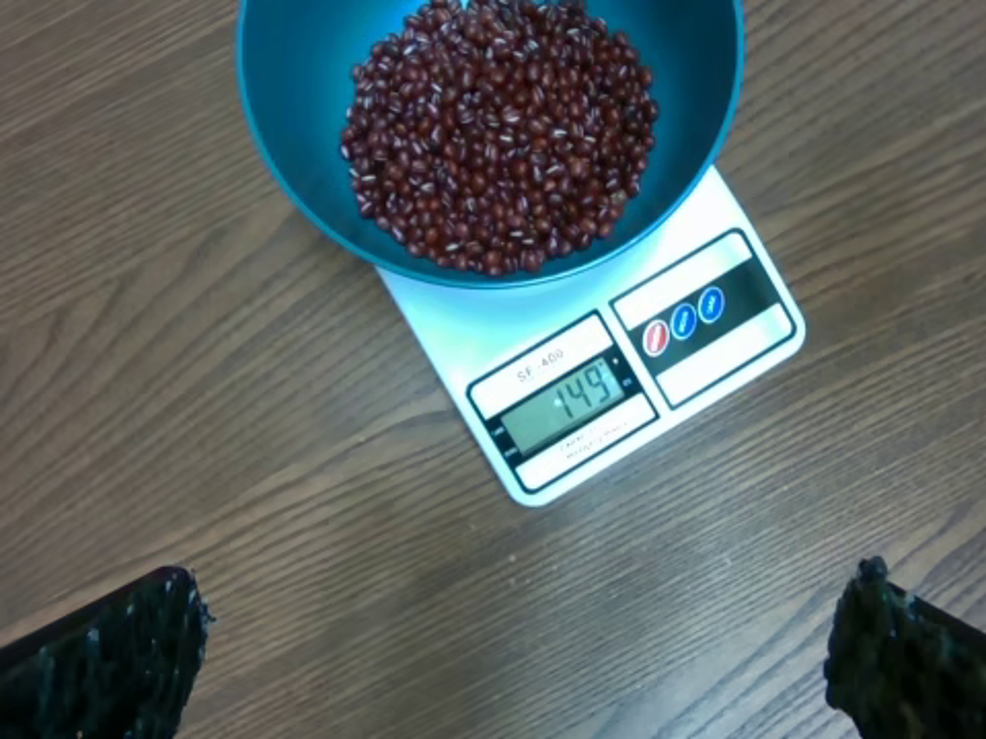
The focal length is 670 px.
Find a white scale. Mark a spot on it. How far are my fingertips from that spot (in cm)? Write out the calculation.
Where the fingertips would meet: pixel (522, 607), depth ≈ 9.5 cm
White scale: pixel (588, 358), depth ≈ 29.2 cm
Forward = object depth − fingertip depth = 29.2 − 9.5 = 19.7 cm
Right of the fingertips ≈ 2.7 cm
Down from the fingertips ≈ -4.0 cm
Total distance = √(forward² + right² + down²) = √(19.7² + 2.7² + (-4.0)²) = 20.3 cm
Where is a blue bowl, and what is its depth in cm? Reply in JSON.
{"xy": [305, 37], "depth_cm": 24.7}
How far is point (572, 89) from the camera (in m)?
0.27
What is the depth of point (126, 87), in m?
0.33
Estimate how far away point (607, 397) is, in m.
0.29
